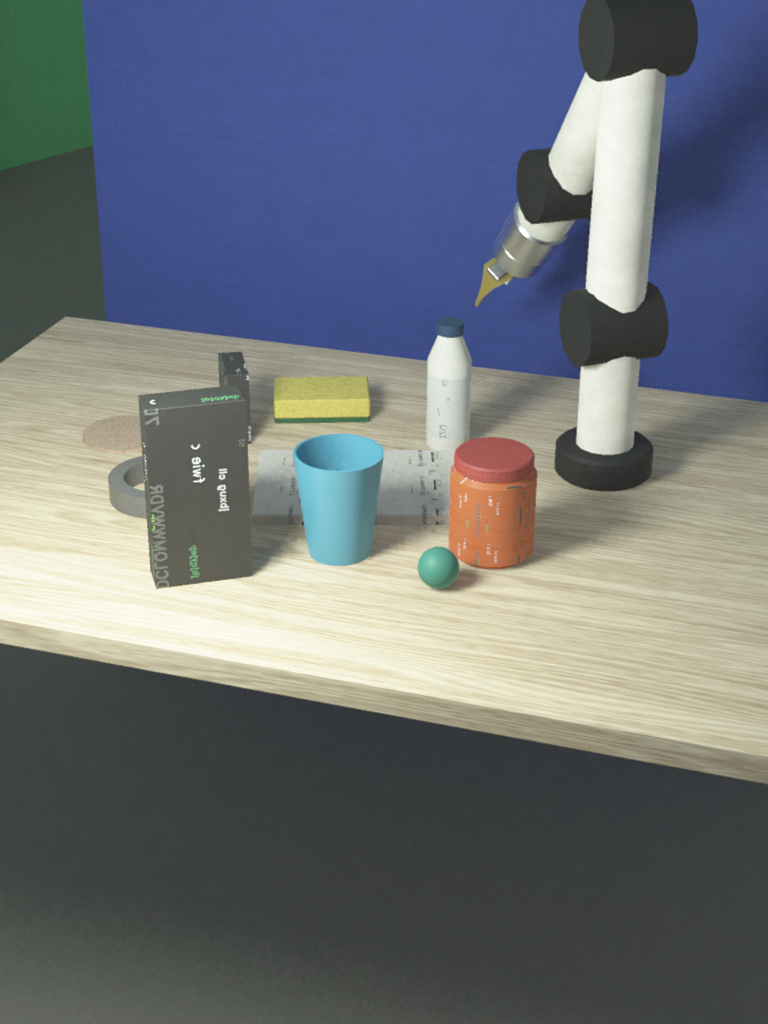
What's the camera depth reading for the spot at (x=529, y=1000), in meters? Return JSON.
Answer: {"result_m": 1.93}
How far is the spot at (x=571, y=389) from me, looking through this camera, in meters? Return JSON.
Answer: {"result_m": 2.01}
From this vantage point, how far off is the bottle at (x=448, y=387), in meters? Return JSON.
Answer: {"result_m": 1.81}
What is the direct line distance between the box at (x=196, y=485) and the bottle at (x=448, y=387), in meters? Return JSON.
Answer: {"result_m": 0.39}
